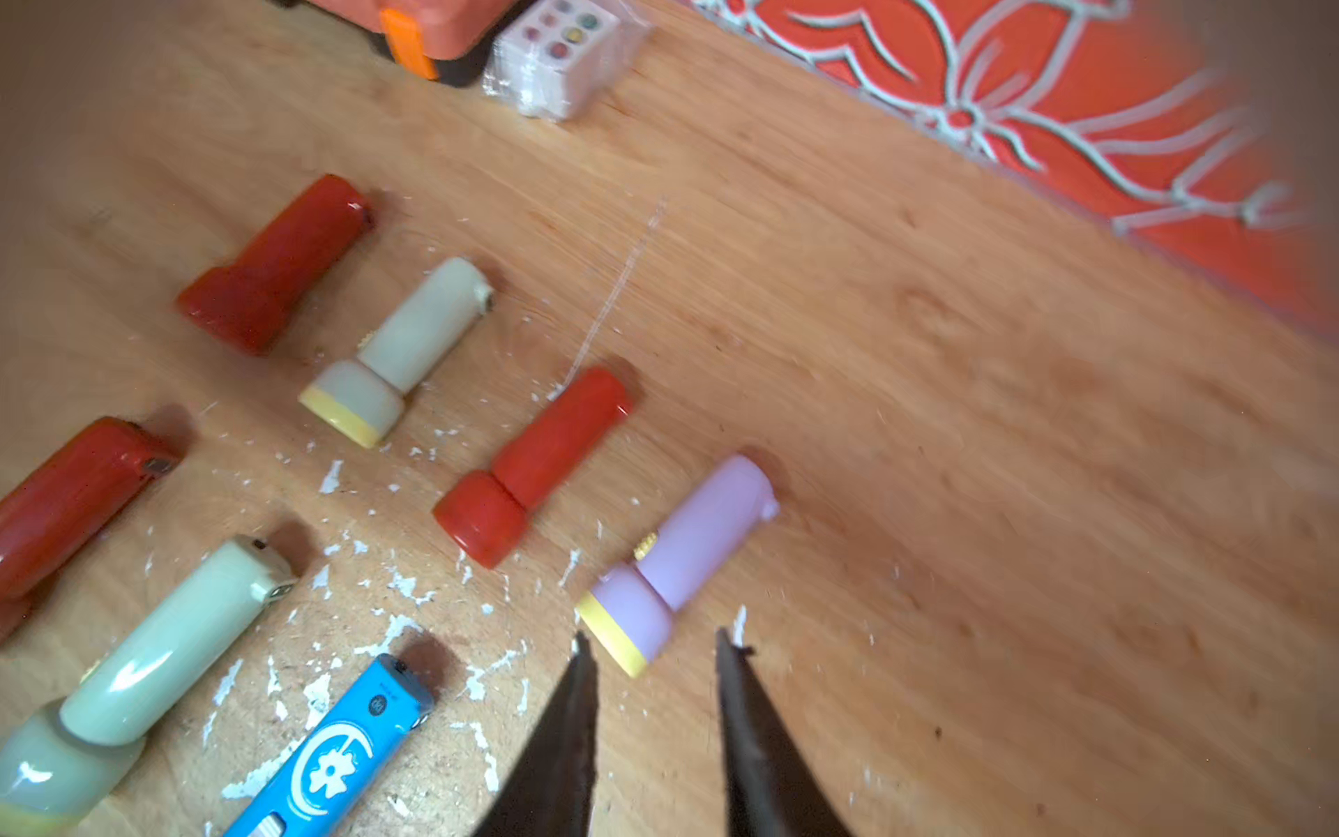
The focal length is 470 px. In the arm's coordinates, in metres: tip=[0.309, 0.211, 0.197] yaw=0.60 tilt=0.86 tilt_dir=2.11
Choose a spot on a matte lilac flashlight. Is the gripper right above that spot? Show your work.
Matte lilac flashlight: at (644, 591)
Where the gripper would land: (634, 641)
Offset right in the picture ≈ 0.004 m
Offset up in the picture ≈ 0.022 m
Picture right, in the arm's axes = (cos(yaw), sin(yaw)) = (cos(0.60), sin(0.60)) = (0.825, 0.565)
Picture up, in the arm's axes = (-sin(yaw), cos(yaw)) = (-0.565, 0.825)
Move = offset right × picture right + offset up × picture up = 0.004 × (0.825, 0.565) + 0.022 × (-0.565, 0.825) = (-0.009, 0.020) m
New position = tip + move = (0.309, 0.211) + (-0.009, 0.020) = (0.300, 0.231) m
Length of the move = √((-0.009)² + 0.020²) = 0.022 m
Lined up (within 0.02 m)? 0.022 ≥ 0.02, so no
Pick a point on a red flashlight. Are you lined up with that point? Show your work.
Red flashlight: at (239, 300)
Where the gripper would land: (634, 641)
Offset right in the picture ≈ -0.240 m
Offset up in the picture ≈ 0.169 m
Picture right, in the arm's axes = (cos(yaw), sin(yaw)) = (cos(0.60), sin(0.60)) = (0.825, 0.565)
Picture up, in the arm's axes = (-sin(yaw), cos(yaw)) = (-0.565, 0.825)
Move = offset right × picture right + offset up × picture up = -0.240 × (0.825, 0.565) + 0.169 × (-0.565, 0.825) = (-0.293, 0.004) m
New position = tip + move = (0.309, 0.211) + (-0.293, 0.004) = (0.016, 0.215) m
Length of the move = √((-0.293)² + 0.004²) = 0.293 m
Lined up (within 0.02 m)? 0.293 ≥ 0.02, so no
